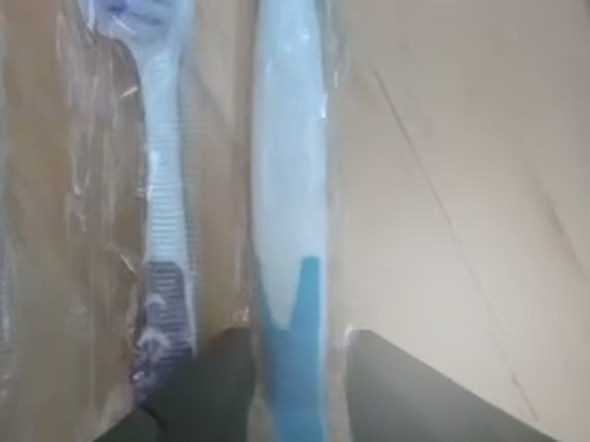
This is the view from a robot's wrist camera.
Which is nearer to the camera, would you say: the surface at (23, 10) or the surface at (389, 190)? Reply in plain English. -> The nearer one is the surface at (23, 10).
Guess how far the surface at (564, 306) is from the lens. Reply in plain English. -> 12.2cm.
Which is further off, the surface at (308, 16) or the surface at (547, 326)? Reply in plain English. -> The surface at (547, 326), it's more distant.
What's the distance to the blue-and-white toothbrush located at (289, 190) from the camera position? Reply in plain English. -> Approximately 9.7cm.
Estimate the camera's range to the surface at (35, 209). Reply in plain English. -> I'd say 9.0cm.
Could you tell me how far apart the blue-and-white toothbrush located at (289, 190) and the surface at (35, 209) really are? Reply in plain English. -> Estimated: 3.9cm.
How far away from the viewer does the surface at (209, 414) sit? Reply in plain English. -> That's 7.1cm.
